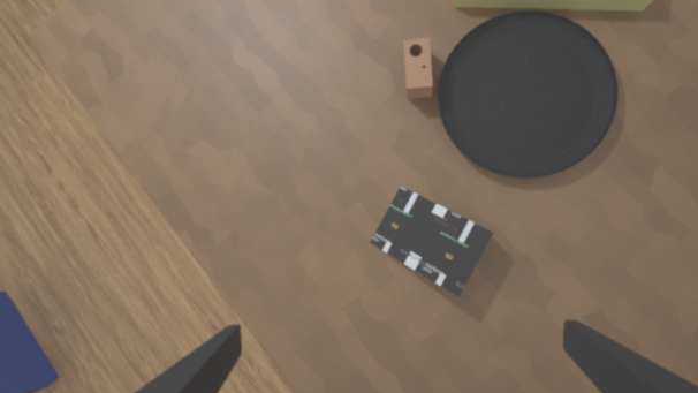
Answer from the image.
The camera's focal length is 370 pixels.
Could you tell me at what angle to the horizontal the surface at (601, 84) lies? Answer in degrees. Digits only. 20
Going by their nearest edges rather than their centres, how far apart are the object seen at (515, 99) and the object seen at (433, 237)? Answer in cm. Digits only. 7
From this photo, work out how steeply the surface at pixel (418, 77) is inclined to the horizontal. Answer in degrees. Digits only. 0
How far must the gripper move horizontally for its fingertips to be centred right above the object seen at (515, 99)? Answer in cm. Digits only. 25
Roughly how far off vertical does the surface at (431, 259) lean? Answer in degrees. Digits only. 73
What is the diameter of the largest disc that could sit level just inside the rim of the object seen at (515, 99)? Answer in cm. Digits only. 22
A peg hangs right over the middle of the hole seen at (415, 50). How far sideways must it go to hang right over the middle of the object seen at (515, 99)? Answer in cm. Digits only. 15
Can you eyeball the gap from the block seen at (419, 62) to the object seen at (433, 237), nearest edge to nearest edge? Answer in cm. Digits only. 12
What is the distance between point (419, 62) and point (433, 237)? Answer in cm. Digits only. 23
